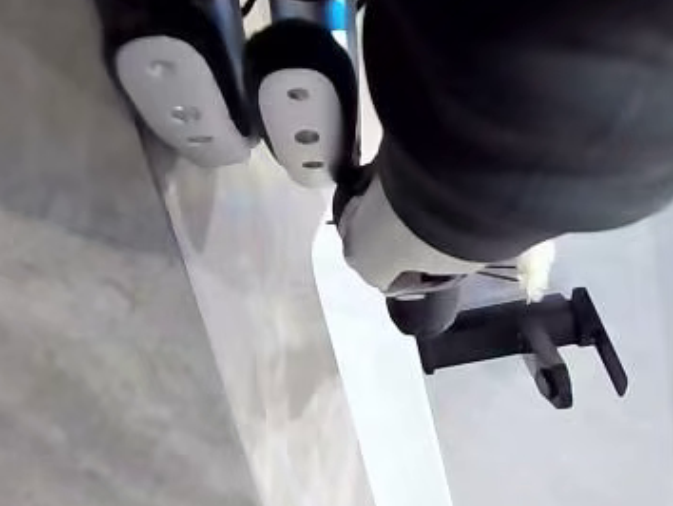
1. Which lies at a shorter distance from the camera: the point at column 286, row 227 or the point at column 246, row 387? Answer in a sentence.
Measured from the camera, the closer of the point at column 286, row 227 and the point at column 246, row 387 is the point at column 246, row 387.
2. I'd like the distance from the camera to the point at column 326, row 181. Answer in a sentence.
The point at column 326, row 181 has a depth from the camera of 126mm.
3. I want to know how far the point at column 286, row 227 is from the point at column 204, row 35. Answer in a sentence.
A straight line from the point at column 286, row 227 to the point at column 204, row 35 would be 71mm long.
